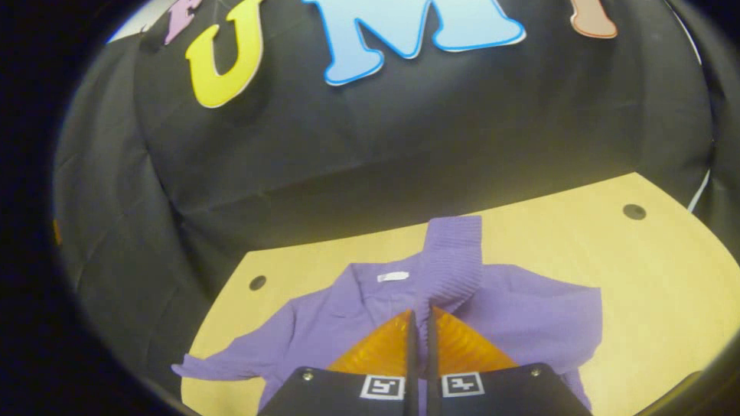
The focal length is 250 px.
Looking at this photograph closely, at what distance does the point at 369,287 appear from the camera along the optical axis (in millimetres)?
429

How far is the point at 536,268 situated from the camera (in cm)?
31.6

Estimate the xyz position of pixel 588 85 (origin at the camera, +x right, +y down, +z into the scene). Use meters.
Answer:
(0.415, -0.284, 0.284)

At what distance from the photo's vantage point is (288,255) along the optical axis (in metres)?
0.64

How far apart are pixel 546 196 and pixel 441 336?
52.8 centimetres

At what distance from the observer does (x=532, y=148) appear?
0.40 meters

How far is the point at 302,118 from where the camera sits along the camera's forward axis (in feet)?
1.55

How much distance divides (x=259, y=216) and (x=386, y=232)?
1.191 feet

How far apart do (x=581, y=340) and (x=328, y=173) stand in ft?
1.80

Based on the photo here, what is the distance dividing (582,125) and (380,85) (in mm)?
426

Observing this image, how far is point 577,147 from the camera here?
37.3 cm

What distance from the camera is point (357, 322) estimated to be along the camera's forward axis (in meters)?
0.36

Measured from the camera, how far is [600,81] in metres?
0.27

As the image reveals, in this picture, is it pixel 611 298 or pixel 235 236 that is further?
pixel 235 236

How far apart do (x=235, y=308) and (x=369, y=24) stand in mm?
732

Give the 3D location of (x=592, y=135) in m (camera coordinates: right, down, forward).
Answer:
(0.468, -0.180, 0.346)

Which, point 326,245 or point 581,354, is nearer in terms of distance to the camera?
point 581,354

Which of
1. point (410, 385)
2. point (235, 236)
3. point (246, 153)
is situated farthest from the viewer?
point (235, 236)

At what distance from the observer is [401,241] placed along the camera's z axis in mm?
530

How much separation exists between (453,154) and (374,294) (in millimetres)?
332

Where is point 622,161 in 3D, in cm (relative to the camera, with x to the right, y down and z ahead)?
(60.8, -13.0, 35.4)

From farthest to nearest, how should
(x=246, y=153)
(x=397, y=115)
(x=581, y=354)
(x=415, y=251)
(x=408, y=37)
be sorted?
(x=246, y=153) → (x=415, y=251) → (x=397, y=115) → (x=408, y=37) → (x=581, y=354)

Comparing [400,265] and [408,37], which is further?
[400,265]
